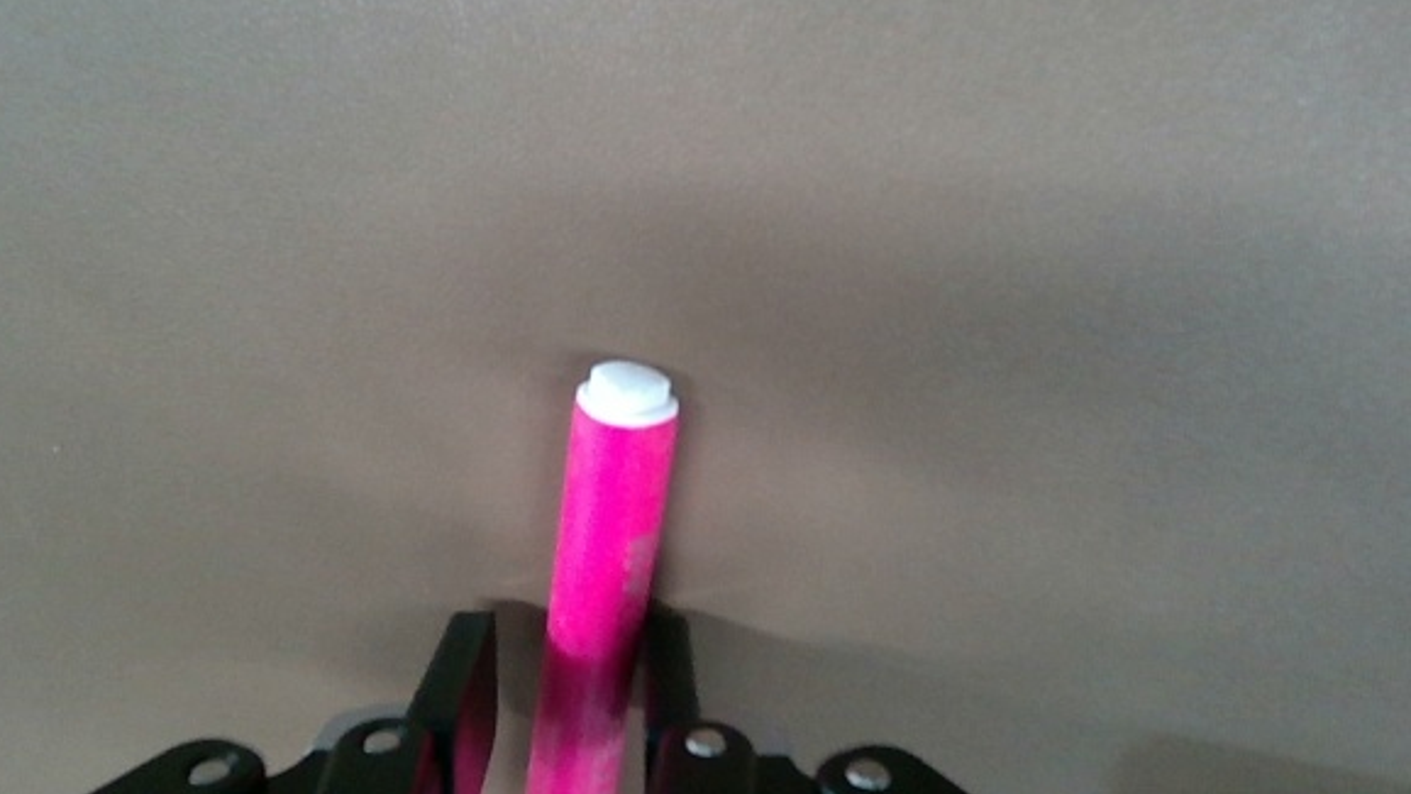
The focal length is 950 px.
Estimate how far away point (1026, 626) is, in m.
0.150
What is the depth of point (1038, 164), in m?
0.132
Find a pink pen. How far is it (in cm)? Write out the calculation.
Location: (626, 411)
Edge pixels: (548, 634), (635, 646)
Size in pixels = √((635 − 548)² + (646 − 634)²) = 88 px
Actual size ≈ 1.4 cm
Depth = focal length × actual size ÷ size in pixels = 950 × 1.4 ÷ 88 = 15.1 cm
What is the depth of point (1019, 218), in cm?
13.4
